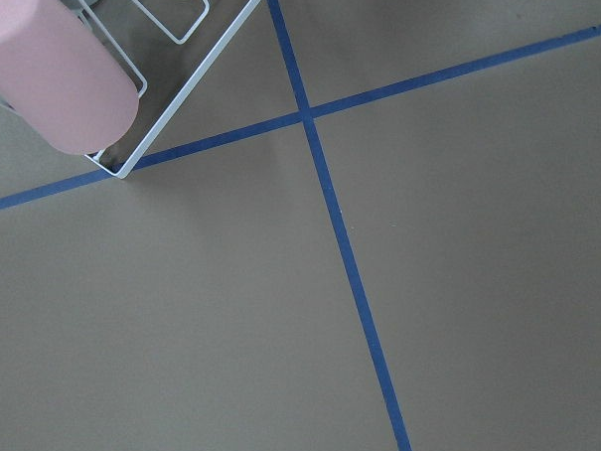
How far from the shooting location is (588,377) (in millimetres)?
381

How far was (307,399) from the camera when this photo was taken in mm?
388

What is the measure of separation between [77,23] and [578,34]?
40.5 cm

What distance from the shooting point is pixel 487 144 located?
1.316 ft

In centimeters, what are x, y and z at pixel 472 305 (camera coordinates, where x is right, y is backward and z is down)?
(14.6, -39.0, 6.8)

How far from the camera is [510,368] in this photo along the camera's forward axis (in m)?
0.38

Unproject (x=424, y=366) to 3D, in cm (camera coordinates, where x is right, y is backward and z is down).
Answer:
(10.4, -38.7, 11.8)

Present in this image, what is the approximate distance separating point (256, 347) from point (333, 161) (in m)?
0.17

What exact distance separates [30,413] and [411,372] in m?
0.33

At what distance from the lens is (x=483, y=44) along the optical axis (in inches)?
16.11

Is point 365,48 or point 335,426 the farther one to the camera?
point 365,48

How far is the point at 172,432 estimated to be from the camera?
0.39m

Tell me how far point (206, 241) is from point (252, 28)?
197 mm

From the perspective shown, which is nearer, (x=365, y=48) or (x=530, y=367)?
(x=530, y=367)

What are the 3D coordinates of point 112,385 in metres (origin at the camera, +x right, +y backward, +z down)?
(-0.161, -0.394, 0.138)

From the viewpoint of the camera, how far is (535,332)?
0.39 meters

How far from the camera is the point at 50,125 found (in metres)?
0.31

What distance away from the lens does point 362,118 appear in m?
0.41

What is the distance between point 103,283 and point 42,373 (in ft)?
0.30
